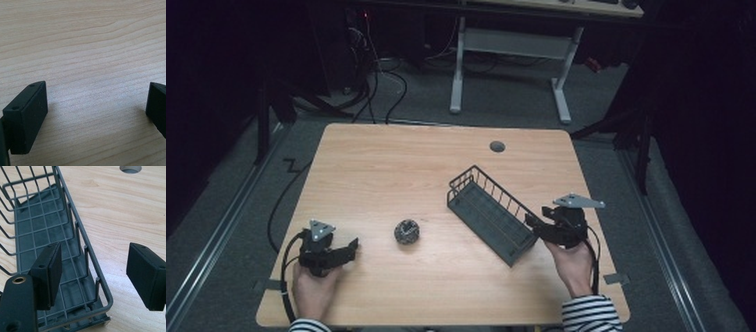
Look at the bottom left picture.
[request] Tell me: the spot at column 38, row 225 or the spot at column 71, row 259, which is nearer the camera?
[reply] the spot at column 71, row 259
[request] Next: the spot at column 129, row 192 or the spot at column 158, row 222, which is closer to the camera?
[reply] the spot at column 158, row 222
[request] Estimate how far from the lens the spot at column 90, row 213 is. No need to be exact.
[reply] 27 centimeters
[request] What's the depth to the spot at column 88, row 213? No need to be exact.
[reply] 27 centimeters
